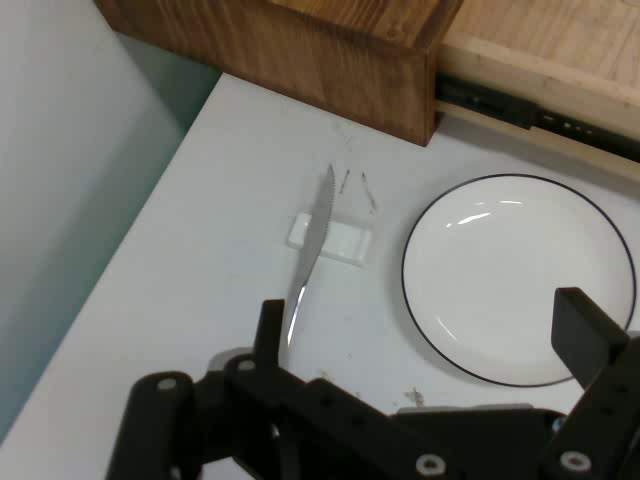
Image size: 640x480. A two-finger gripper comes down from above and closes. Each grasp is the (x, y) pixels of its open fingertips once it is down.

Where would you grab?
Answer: [[318, 273], [340, 216]]

